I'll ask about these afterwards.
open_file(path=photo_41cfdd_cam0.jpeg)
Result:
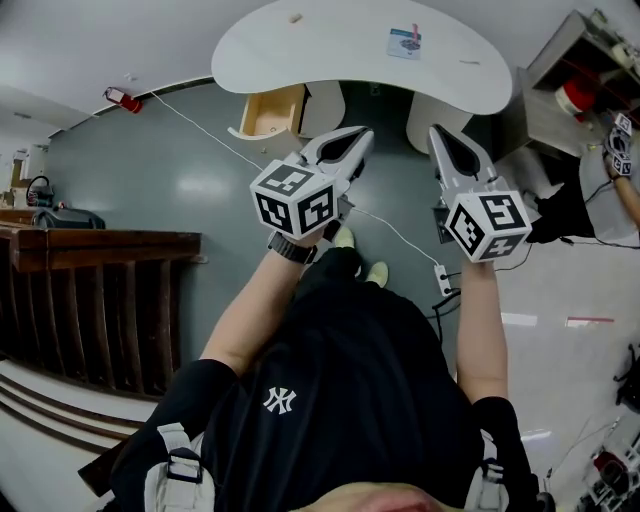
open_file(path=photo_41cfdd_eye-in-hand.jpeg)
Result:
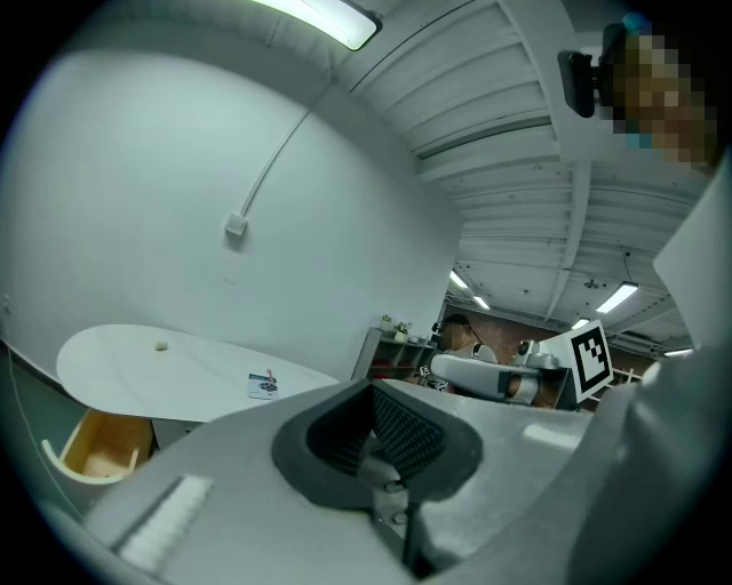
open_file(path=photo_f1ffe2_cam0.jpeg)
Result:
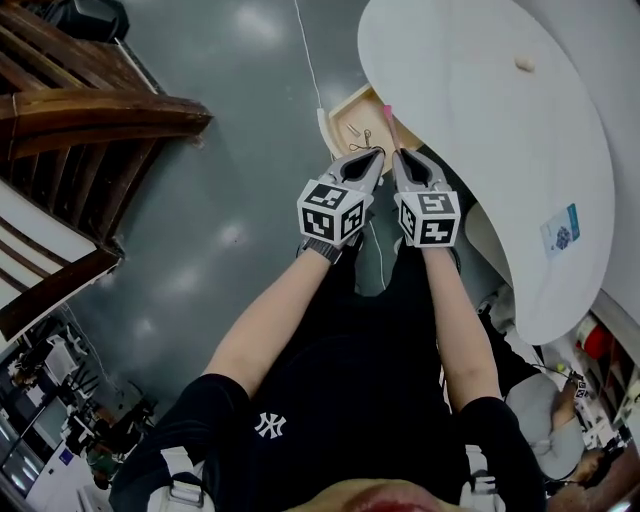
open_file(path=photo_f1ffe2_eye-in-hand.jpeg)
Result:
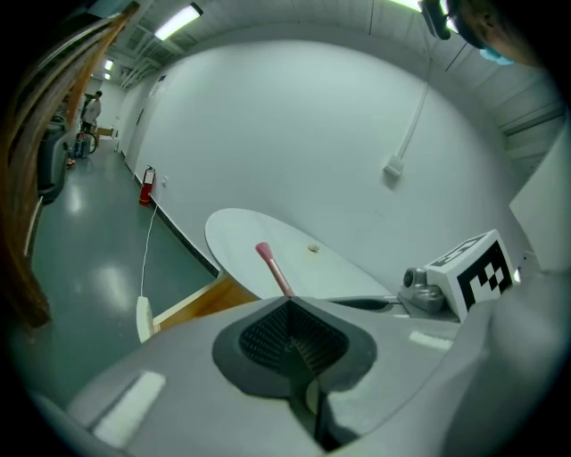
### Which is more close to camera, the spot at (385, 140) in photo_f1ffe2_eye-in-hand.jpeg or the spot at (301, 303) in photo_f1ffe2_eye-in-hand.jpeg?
The spot at (301, 303) in photo_f1ffe2_eye-in-hand.jpeg

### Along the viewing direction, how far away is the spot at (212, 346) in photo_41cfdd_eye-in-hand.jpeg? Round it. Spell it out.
Sixty-three centimetres

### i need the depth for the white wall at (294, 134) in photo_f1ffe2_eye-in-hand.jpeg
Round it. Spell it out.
Sixty-nine centimetres

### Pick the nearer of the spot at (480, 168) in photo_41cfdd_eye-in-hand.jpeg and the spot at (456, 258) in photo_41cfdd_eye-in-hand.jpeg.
The spot at (480, 168) in photo_41cfdd_eye-in-hand.jpeg

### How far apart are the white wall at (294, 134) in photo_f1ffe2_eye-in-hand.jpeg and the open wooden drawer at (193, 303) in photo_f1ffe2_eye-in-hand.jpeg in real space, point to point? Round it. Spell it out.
Eighty-nine centimetres

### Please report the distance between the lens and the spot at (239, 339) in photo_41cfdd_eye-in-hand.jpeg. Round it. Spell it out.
Seventy-seven centimetres

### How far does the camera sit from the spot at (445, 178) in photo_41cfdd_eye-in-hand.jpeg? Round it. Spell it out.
One hundred forty centimetres

